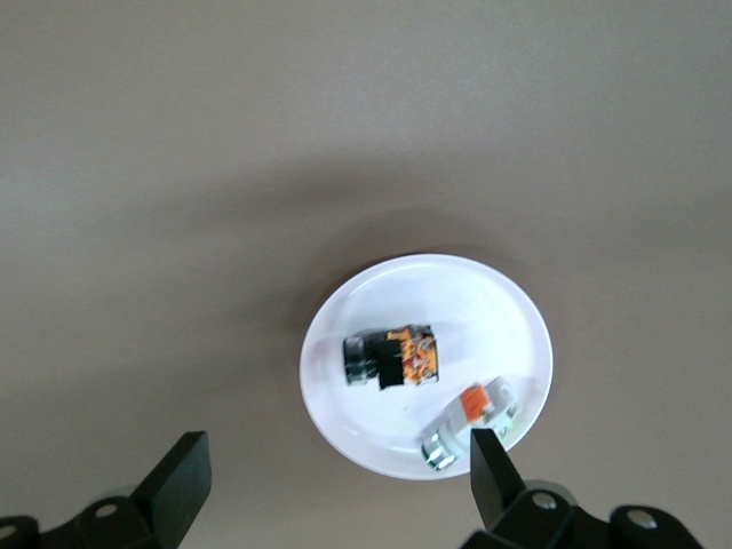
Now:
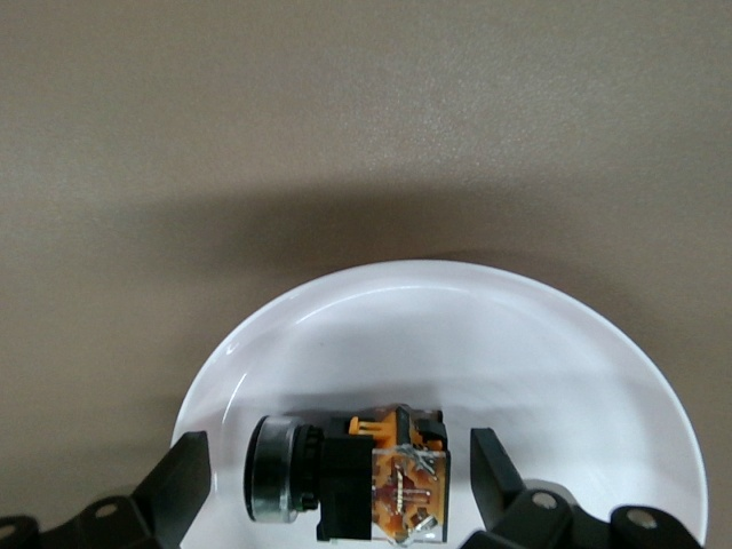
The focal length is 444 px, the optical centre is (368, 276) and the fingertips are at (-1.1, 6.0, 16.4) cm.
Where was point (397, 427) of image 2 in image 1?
[410, 333]
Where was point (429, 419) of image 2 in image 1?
[424, 328]
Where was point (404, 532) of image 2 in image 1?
[419, 379]
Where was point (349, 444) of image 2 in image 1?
[389, 343]
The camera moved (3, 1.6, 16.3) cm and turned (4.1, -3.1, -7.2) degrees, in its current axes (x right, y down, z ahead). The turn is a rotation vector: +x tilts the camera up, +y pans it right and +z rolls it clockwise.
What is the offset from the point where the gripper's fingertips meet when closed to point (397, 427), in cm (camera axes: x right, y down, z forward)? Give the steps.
Match in image 1: (410, 333)
Lens distortion: small
Without the rotation = (410, 333) rotated by (-4.1, 3.1, 7.2) degrees = (425, 372)
Disparity in y = 372 - 427 = -55 px
Pixels from centre = 372 - 276 = 96 px
Depth = (focal length × move down - pixels from centre × move ahead) / disparity = (444 × 1.6 - 96 × 16.3) / (-55) = (710.4 - 1564.8) / (-55) = -854.4 / (-55) = 15.5 cm
Right of the camera = (x - centre x) × depth / focal length = (397 - 368) × 15.5 / 444 = 1.0 cm
Down from the camera = (y - centre y) × depth / focal length = (427 - 276) × 15.5 / 444 = 5.3 cm
From the fingertips = (right, down, depth) - fingertips = (1.0, 5.3, 15.5) - (-1.1, 6.0, 16.4) = (2.1, -0.7, -0.9) cm
Between the fingers? maybe
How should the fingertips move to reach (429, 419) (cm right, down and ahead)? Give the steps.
Match in image 1: (424, 328)
Lens distortion: small
Without the rotation = (424, 328) rotated by (-4.1, 3.1, 7.2) degrees = (440, 369)
Disparity in y = 369 - 419 = -50 px
Pixels from centre = 369 - 276 = 93 px
Depth = (focal length × move down - pixels from centre × move ahead) / disparity = (444 × 1.6 - 93 × 16.3) / (-50) = (710.4 - 1515.9) / (-50) = -805.5 / (-50) = 16.1 cm
Right of the camera = (x - centre x) × depth / focal length = (429 - 368) × 16.1 / 444 = 2.2 cm
Down from the camera = (y - centre y) × depth / focal length = (419 - 276) × 16.1 / 444 = 5.2 cm
From the fingertips = (right, down, depth) - fingertips = (2.2, 5.2, 16.1) - (-1.1, 6.0, 16.4) = (3.3, -0.8, -0.3) cm
Between the fingers? maybe
